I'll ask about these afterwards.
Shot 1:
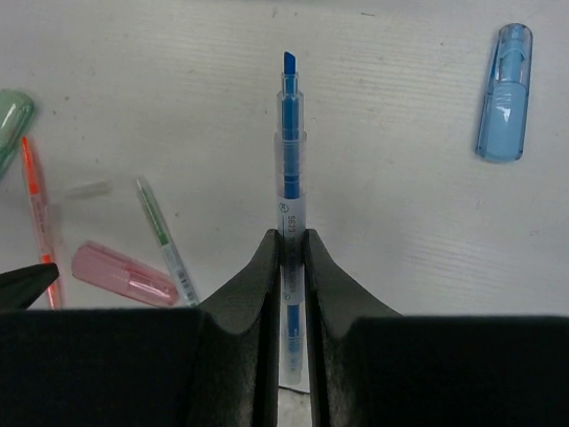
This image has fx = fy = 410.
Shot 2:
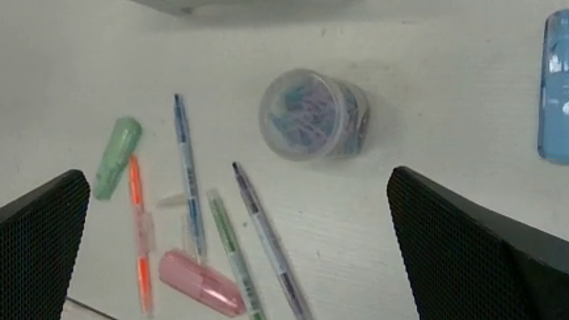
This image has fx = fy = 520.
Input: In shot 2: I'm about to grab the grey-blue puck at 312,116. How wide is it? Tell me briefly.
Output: The grey-blue puck at 312,116 is approximately 7.3 cm in width.
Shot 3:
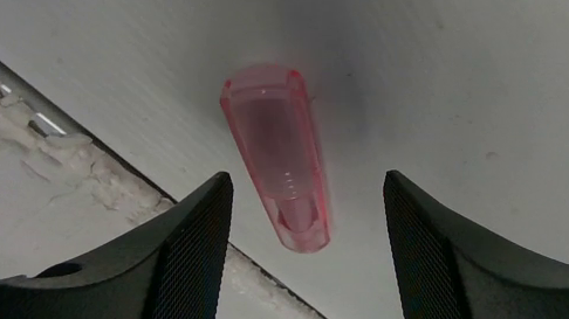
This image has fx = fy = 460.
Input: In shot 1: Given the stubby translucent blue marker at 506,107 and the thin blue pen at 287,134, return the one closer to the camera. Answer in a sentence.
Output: Between the stubby translucent blue marker at 506,107 and the thin blue pen at 287,134, the lens is nearest to the thin blue pen.
